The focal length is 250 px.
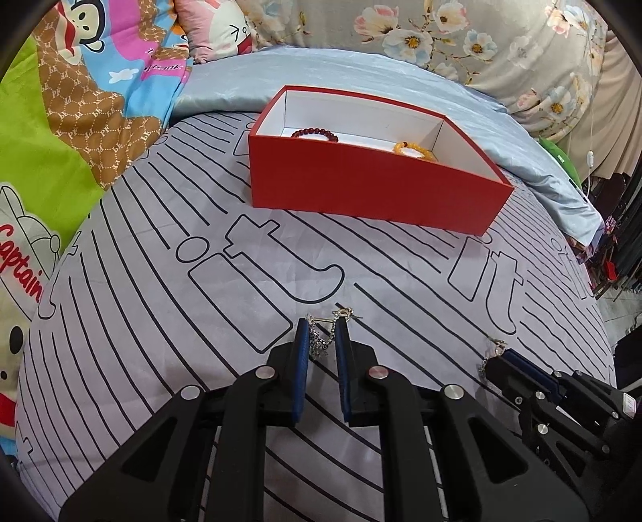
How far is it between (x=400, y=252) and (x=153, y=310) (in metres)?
0.184

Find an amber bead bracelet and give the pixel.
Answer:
[413, 151]

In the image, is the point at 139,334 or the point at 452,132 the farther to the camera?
the point at 452,132

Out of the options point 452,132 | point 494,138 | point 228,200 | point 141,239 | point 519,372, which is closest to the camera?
point 519,372

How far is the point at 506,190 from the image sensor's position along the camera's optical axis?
169 mm

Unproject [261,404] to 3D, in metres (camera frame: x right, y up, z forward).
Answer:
(-0.019, -0.045, 0.066)

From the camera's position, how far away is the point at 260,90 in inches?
12.66

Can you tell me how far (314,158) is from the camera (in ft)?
0.530

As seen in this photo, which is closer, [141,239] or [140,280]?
[140,280]

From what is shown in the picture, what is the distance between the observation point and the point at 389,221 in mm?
208

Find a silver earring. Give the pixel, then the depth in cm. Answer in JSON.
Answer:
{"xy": [321, 341], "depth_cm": 13.8}

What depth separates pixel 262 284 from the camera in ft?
0.514

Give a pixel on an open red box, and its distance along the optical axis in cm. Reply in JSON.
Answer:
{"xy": [361, 189], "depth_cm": 18.2}

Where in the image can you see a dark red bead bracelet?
[317,131]

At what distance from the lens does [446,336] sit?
0.148 meters

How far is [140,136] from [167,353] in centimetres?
33.8

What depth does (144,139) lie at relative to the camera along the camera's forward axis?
0.269 metres

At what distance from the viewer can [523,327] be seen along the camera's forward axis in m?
0.156

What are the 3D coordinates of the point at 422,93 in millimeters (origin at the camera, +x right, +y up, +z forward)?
(265, 440, 500)

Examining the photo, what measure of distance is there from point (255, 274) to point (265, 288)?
13 mm

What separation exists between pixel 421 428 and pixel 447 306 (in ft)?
0.422
